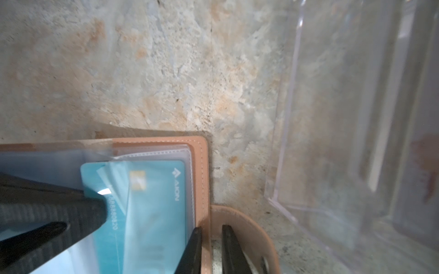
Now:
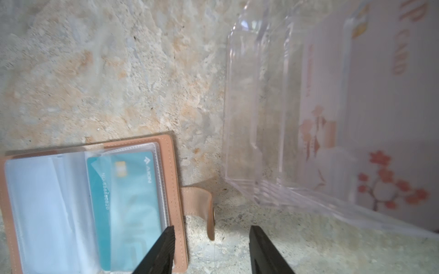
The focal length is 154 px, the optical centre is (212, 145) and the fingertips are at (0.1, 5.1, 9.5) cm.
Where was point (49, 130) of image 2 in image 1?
[55, 120]
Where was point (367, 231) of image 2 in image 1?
out of view
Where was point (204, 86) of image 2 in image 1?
[250, 72]
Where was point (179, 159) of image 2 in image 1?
[210, 169]
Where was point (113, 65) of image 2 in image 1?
[130, 41]
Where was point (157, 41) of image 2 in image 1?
[188, 6]
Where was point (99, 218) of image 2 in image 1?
[104, 238]
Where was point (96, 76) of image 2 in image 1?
[109, 54]
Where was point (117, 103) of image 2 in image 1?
[133, 90]
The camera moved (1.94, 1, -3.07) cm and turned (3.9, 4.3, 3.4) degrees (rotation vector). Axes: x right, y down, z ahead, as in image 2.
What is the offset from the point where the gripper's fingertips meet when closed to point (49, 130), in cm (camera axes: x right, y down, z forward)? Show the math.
Match in image 1: (55, 120)
Lens distortion: small
Without the rotation = (55, 120) rotated by (-3.9, -4.3, -3.4) degrees = (30, 139)
Parallax in x = 30 − 49 = -19 px
Pixels from centre = 30 − 212 = -182 px
Depth = (focal length × move right − pixels from centre × move ahead) / parallax = (154 × 1.94 − (-182) × (-3.07)) / (-19) = (298.76 − 558.74) / (-19) = -259.98 / (-19) = 13.7 cm
Right of the camera = (x − centre x) × depth / focal length = (49 − 212) × 13.7 / 154 = -14.5 cm
Down from the camera = (y − centre y) × depth / focal length = (130 − 145) × 13.7 / 154 = -1.3 cm
Offset = (right, down, depth) − fingertips = (-14.5, -1.3, 13.7) − (0.1, 5.1, 9.5) = (-14.6, -6.4, 4.2) cm
Between the fingers? no
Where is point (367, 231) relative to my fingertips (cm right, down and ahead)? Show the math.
Match in image 1: out of view, so can't triangulate
Estimated depth ≈ 11.8 cm
Right of the camera ≈ 11.9 cm
Down from the camera ≈ 6.2 cm
Offset = (right, down, depth) − fingertips = (11.9, 6.2, 11.8) − (0.1, 5.1, 9.5) = (11.8, 1.1, 2.3) cm
Between the fingers? no
